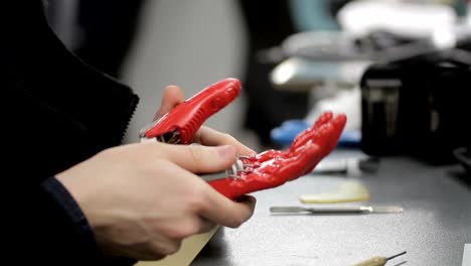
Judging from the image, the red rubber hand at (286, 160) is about 12.8 centimetres long.
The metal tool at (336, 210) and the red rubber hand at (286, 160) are 26.3 centimetres apart.
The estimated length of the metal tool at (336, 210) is 14.7 centimetres.
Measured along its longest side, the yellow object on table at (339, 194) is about 8.2 centimetres.
